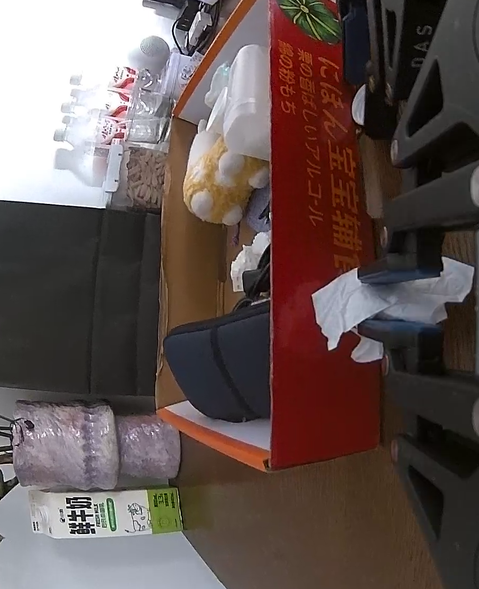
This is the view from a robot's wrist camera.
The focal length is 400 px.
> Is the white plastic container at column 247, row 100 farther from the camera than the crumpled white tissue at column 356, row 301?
Yep
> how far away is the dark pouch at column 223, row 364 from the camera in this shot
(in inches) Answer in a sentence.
The camera is separated from the dark pouch at column 223, row 364 by 9.4 inches.
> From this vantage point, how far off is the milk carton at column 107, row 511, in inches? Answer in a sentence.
The distance from the camera to the milk carton at column 107, row 511 comes out to 19.5 inches.
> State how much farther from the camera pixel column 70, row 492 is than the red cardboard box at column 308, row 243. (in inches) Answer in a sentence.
In this image, pixel column 70, row 492 is behind the red cardboard box at column 308, row 243 by roughly 11.7 inches.
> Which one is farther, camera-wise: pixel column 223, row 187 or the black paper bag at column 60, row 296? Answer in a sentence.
Of pixel column 223, row 187 and the black paper bag at column 60, row 296, the more distant from the viewpoint is the black paper bag at column 60, row 296.
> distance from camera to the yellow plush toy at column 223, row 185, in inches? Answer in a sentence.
The distance from the camera to the yellow plush toy at column 223, row 185 comes out to 12.7 inches.
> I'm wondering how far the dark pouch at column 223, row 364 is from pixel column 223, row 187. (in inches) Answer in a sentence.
Going straight from pixel column 223, row 187 to the dark pouch at column 223, row 364 covers 6.3 inches.
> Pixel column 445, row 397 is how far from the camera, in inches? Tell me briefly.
The depth of pixel column 445, row 397 is 2.6 inches.
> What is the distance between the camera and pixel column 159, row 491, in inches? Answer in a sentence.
The image puts pixel column 159, row 491 at a depth of 21.2 inches.
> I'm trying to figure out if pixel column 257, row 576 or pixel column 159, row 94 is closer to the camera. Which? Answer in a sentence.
Checking pixel column 257, row 576 against pixel column 159, row 94, the one with less depth is pixel column 257, row 576.
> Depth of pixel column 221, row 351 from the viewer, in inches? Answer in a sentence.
The camera is separated from pixel column 221, row 351 by 9.2 inches.
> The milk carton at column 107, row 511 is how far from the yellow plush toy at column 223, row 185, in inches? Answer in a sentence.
The estimated distance from the milk carton at column 107, row 511 to the yellow plush toy at column 223, row 185 is 18.9 inches.
